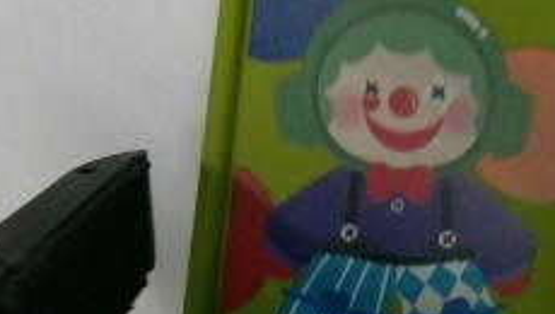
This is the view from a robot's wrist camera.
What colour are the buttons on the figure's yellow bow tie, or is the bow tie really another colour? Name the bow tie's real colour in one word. Red
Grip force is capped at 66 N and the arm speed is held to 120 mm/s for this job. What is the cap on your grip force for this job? Your question's cap is 66 N.
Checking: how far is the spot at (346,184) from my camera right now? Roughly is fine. 10 centimetres
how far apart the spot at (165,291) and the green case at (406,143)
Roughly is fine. 6 centimetres
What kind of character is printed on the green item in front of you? Clown
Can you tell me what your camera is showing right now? A green item printed with a smiling cartoon figure in a purple top and patterned blue trousers lies on a pale surface, with a black gripper finger at the left.
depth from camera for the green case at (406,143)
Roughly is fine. 10 centimetres
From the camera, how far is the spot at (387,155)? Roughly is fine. 10 centimetres
